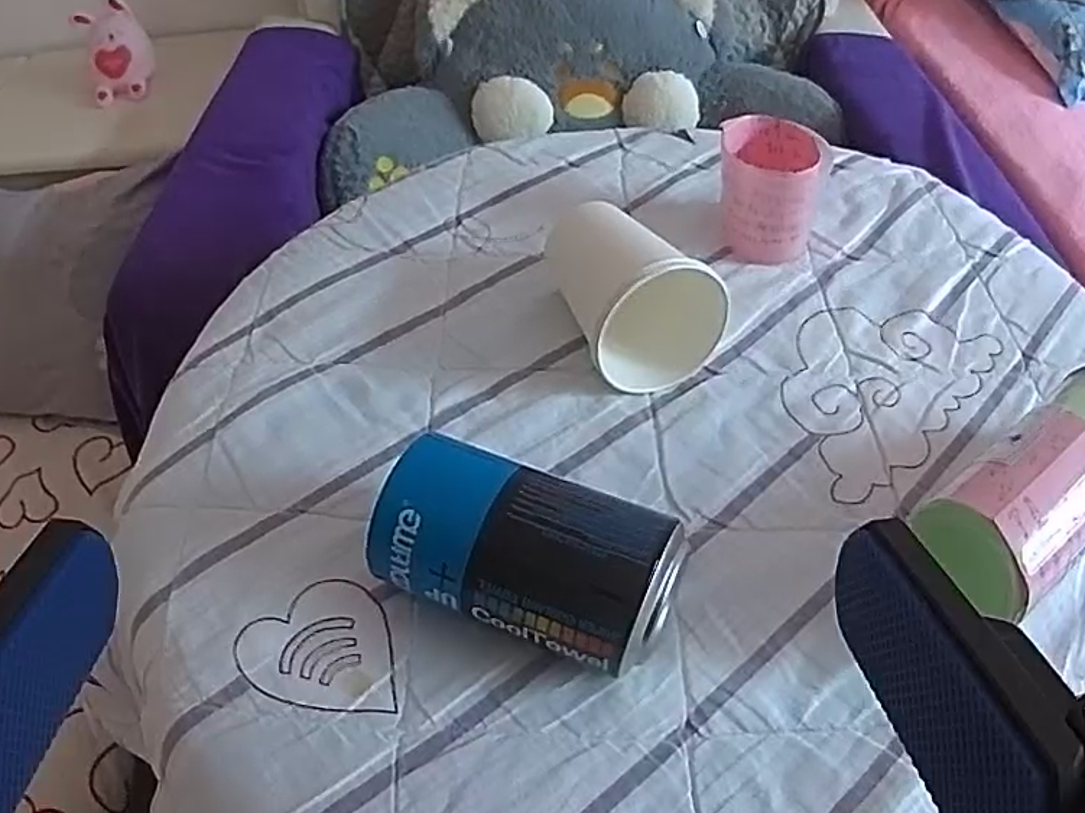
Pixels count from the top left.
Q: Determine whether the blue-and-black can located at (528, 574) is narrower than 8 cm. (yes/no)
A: yes
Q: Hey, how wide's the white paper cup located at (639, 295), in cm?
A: Looks like 6.7 cm.
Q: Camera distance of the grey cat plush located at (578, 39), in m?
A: The grey cat plush located at (578, 39) sits about 1.060 m away.
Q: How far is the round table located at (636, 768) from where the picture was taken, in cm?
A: 29.2 cm, roughly.
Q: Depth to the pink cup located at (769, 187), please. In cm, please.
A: I'd say 48.8 cm.
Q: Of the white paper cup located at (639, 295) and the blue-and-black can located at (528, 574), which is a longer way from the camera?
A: The white paper cup is deeper.
